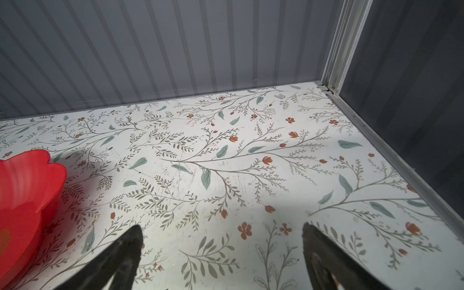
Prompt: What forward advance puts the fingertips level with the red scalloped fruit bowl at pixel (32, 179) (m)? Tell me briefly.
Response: 0.145 m more.

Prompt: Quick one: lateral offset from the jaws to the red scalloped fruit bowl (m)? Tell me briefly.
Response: Roughly 0.300 m left.

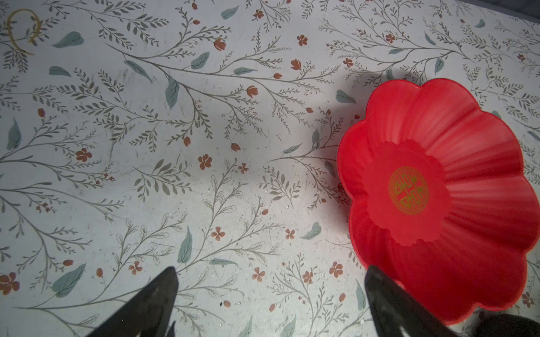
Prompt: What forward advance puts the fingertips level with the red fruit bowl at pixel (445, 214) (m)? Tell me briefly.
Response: 0.141 m more.

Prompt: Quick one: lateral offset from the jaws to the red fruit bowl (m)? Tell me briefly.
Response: Roughly 0.242 m right.

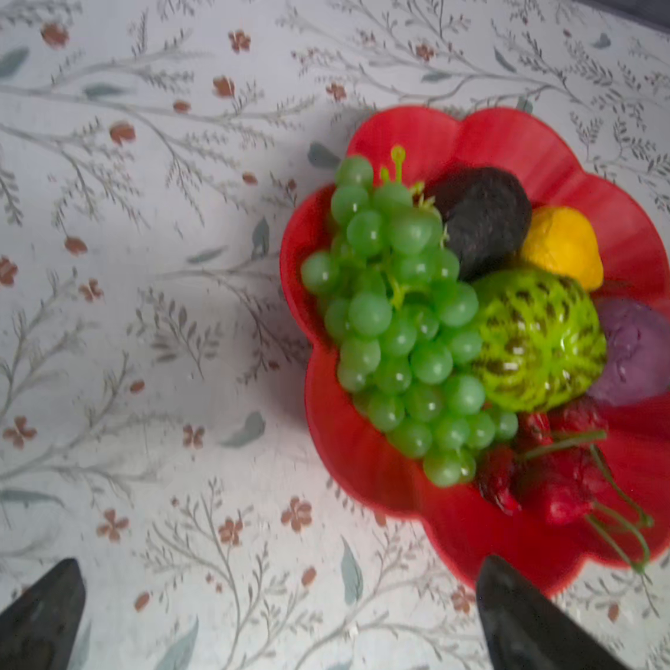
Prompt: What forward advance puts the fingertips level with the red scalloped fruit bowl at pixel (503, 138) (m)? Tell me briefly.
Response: 0.214 m more.

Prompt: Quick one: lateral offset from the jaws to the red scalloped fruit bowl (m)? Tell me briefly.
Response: Roughly 0.144 m right.

